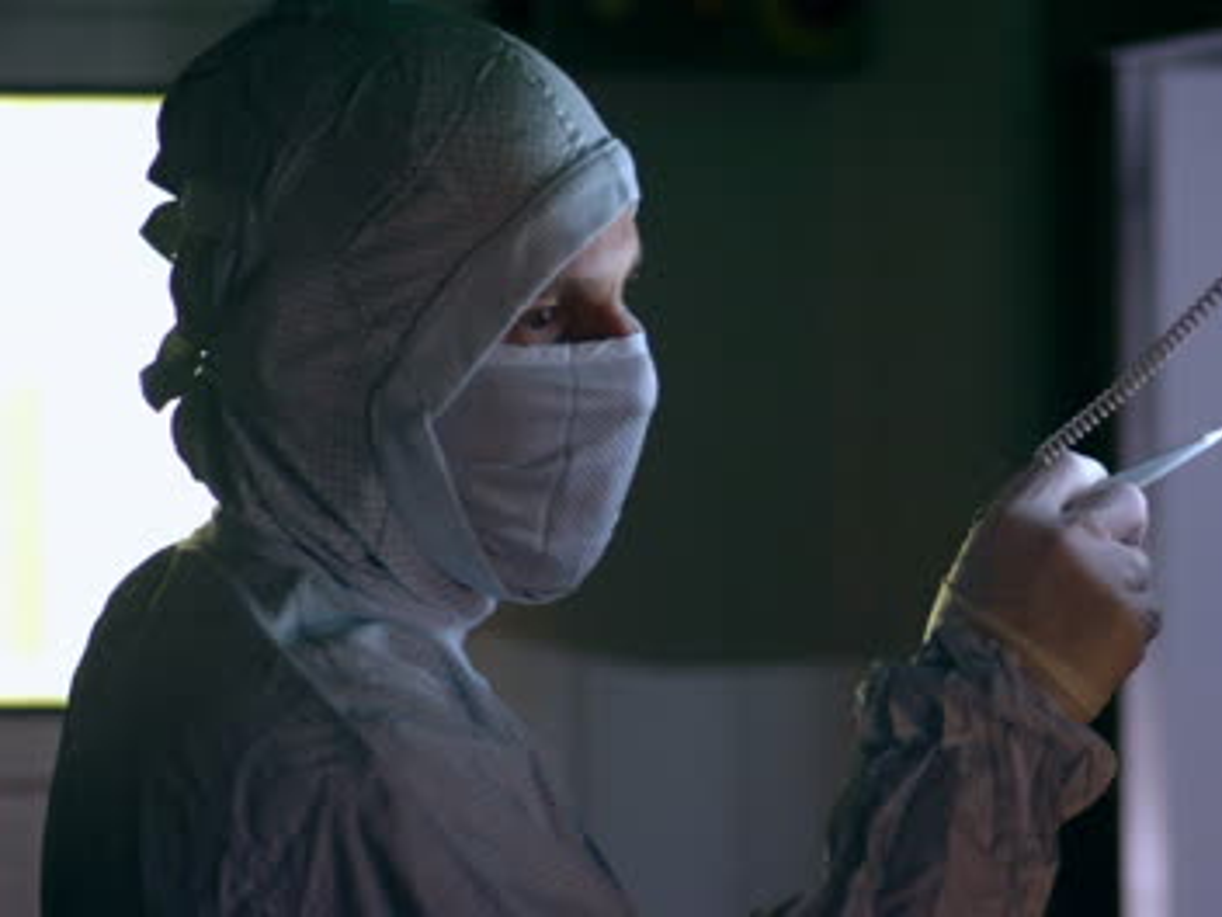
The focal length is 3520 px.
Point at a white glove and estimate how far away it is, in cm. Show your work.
Location: (1060, 581)
Opposite edges: (1036, 467), (1084, 720)
Size in the image = sqrt((1084 - 1036)^2 + (720 - 467)^2) = 258 px
Physical size ≈ 11.6 cm
Distance = focal length * physical size / size in the image = 3520 * 11.6 / 258 = 158.3 cm
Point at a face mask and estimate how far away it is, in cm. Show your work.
Location: (550, 456)
Opposite edges: (508, 599), (581, 345)
Size in the image = sqrt((581 - 508)^2 + (599 - 345)^2) = 264 px
Physical size ≈ 12.9 cm
Distance = focal length * physical size / size in the image = 3520 * 12.9 / 264 = 172.0 cm
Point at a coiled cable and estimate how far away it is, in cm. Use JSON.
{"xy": [1185, 321], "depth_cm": 165.9}
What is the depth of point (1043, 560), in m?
1.573
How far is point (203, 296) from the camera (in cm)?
169.1
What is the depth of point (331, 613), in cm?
165.3
